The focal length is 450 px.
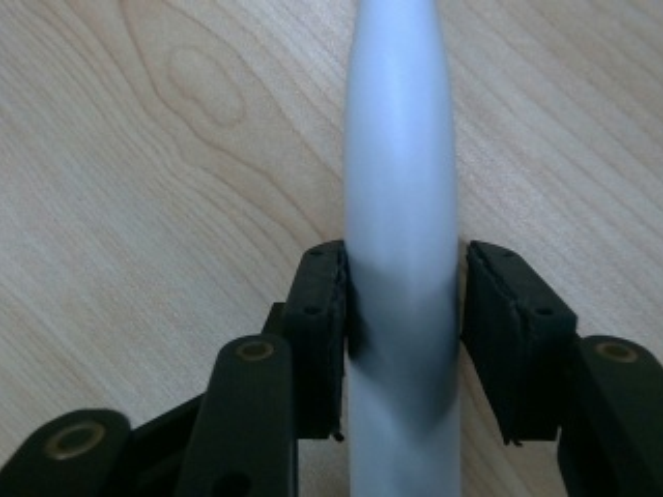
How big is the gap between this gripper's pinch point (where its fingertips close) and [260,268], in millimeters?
36

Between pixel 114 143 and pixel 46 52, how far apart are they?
3.0cm

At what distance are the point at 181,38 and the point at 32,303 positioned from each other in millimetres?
81

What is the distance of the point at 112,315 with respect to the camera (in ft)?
0.41

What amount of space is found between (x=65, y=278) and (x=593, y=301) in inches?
5.36

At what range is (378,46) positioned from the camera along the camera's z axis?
0.10 metres

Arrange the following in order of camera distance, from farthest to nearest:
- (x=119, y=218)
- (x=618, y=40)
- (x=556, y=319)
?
(x=119, y=218), (x=618, y=40), (x=556, y=319)

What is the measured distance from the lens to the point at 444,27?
0.349ft

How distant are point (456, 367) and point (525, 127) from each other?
0.196ft

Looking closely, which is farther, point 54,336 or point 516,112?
point 54,336

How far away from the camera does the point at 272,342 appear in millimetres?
70

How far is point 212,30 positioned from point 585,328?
0.12m

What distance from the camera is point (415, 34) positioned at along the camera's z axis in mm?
96

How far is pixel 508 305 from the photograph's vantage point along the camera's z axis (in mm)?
71

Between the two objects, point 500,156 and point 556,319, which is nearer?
point 556,319

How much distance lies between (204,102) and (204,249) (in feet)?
0.12

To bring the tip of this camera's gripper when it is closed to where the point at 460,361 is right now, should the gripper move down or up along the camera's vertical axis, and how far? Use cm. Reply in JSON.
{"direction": "down", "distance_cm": 1.7}

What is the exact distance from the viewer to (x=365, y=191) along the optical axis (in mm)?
83

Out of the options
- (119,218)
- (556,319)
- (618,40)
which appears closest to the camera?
(556,319)

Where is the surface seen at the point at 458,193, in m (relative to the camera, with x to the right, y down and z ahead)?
(0.031, -0.013, 0.108)

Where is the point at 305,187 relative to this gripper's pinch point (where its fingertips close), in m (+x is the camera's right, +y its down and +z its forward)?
(-0.024, -0.022, 0.003)

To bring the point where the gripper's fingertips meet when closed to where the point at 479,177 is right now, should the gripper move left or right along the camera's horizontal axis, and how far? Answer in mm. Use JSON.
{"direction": "right", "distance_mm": 18}

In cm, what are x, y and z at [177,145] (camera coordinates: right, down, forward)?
(-3.9, -2.6, 11.8)

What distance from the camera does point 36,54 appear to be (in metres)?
0.12

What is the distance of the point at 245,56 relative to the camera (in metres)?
0.11

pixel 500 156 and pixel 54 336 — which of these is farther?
pixel 54 336

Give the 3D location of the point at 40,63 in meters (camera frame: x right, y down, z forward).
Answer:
(-0.075, -0.048, 0.123)
